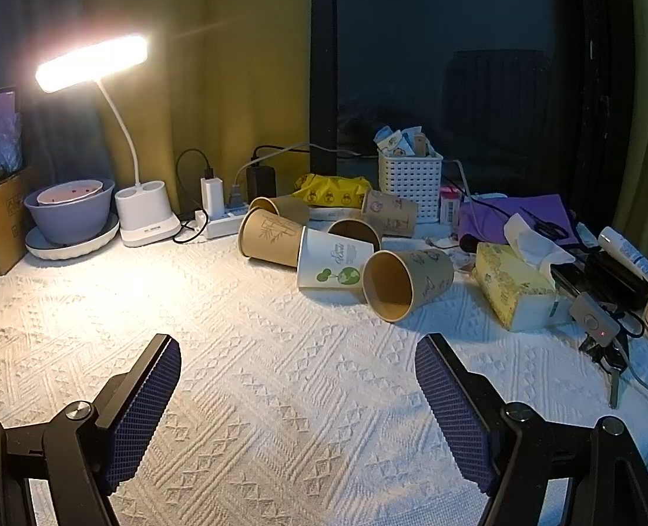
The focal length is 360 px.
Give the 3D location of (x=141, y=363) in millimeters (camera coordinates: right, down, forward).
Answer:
(-51, 29, 90)

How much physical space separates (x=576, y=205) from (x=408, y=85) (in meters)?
0.674

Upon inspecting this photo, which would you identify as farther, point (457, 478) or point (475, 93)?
point (475, 93)

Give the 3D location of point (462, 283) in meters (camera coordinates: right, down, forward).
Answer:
(0.172, 0.027, 0.428)

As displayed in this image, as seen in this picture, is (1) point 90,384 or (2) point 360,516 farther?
(1) point 90,384

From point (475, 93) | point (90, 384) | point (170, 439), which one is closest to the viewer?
point (170, 439)

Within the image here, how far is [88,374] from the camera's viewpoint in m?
0.275

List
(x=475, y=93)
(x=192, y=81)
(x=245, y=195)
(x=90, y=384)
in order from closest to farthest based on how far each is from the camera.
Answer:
(x=90, y=384) < (x=192, y=81) < (x=245, y=195) < (x=475, y=93)

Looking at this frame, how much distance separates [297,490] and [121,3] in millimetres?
641

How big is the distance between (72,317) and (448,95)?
0.857 m

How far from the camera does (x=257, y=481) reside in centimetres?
20.9

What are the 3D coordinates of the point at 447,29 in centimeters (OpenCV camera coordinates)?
(30.1, -53.7, 68.3)

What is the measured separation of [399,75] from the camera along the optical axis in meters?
0.682

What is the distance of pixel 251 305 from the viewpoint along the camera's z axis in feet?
1.308

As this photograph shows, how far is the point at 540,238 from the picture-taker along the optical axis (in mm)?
360

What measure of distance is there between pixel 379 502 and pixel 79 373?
0.281m

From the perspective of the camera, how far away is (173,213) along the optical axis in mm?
602

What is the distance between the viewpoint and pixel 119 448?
0.065 metres

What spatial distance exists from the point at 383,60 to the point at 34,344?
29.90 inches

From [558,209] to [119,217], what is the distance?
0.752 meters

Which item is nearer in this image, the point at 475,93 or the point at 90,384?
the point at 90,384

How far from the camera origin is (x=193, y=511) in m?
0.181

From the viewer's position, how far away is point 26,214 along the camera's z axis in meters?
0.465
